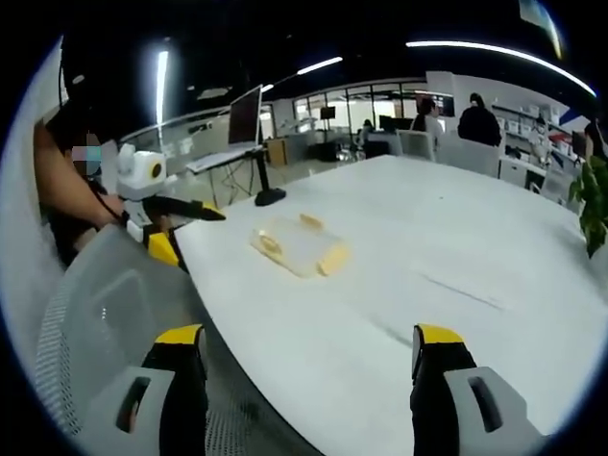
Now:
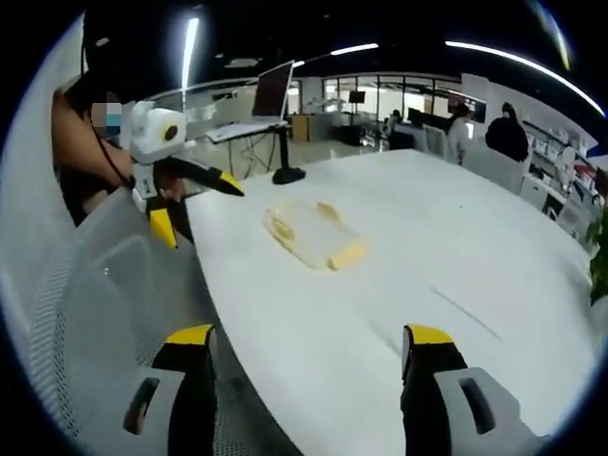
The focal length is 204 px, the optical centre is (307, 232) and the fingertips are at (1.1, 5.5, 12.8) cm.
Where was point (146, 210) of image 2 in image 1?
[143, 237]
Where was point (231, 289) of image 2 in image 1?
[229, 306]
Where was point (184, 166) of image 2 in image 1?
[169, 203]
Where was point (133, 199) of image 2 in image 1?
[128, 231]
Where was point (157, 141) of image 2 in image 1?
[145, 179]
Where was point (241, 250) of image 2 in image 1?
[233, 270]
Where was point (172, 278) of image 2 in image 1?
[169, 305]
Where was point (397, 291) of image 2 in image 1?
[387, 285]
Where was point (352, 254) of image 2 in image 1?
[336, 257]
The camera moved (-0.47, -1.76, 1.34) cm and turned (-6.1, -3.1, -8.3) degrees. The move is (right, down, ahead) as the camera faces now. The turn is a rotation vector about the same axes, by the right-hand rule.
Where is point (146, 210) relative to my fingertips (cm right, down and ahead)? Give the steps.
Match in image 1: (143, 237)
Lens distortion: noticeable, but triangulation still works here
With the camera's turn undone = (143, 237) rotated by (6.1, 3.1, 8.3) degrees = (162, 193)
Disparity in y = 193 - 210 = -17 px
Pixels from centre = 193 - 232 = -39 px
Depth = (focal length * move down - pixels from centre * move ahead) / disparity = (204 * (-1.76) - (-39) * 1.34) / (-17) = (-359.04 - (-52.26)) / (-17) = -306.78 / (-17) = 18.0 cm
Right of the camera: about -18.6 cm
Down from the camera: about -2.6 cm
Offset = (right, down, depth) - fingertips = (-18.6, -2.6, 18.0) - (1.1, 5.5, 12.8) = (-19.7, -8.1, 5.2) cm
Between the fingers? no
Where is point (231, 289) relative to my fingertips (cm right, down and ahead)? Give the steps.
Match in image 1: (229, 306)
Lens distortion: too large to triangulate
Depth by eye: about 25.2 cm
Right of the camera: about -10.1 cm
Down from the camera: about 7.6 cm
Offset = (right, down, depth) - fingertips = (-10.1, 7.6, 25.2) - (1.1, 5.5, 12.8) = (-11.2, 2.1, 12.4) cm
Between the fingers? no
